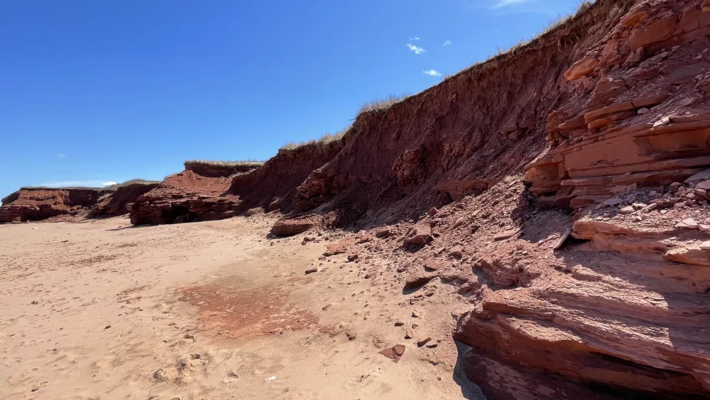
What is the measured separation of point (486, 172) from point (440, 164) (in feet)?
9.08

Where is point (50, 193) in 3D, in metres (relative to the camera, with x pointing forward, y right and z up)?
(32.32, -26.78, 0.66)

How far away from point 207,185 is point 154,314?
68.0 ft

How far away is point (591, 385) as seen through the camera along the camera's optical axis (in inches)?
110

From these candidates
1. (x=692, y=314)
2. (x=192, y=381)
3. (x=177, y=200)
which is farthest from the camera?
(x=177, y=200)

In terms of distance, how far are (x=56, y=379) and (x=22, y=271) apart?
7836 mm

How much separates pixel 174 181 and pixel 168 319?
21.0m

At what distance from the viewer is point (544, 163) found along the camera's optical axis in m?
5.12

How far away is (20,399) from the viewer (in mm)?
3700

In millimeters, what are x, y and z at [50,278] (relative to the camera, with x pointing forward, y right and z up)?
(8668, -7141, -1838)

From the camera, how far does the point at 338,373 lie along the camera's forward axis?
365cm

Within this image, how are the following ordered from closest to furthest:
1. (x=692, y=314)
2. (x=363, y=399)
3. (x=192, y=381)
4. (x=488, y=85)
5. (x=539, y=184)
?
(x=692, y=314)
(x=363, y=399)
(x=192, y=381)
(x=539, y=184)
(x=488, y=85)

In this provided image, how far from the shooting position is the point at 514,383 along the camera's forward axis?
3.06m

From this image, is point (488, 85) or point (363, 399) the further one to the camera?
point (488, 85)

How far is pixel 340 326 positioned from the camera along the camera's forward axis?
15.6ft

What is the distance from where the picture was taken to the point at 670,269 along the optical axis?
2.55 meters

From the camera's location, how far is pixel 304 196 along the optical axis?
1506 cm

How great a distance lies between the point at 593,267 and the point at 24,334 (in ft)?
24.1

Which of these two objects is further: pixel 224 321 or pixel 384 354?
pixel 224 321

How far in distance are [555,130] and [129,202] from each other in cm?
3161

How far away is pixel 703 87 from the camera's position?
10.8 feet

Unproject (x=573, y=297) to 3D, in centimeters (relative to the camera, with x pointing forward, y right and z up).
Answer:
(294, 187, -83)

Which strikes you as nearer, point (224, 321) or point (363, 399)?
point (363, 399)
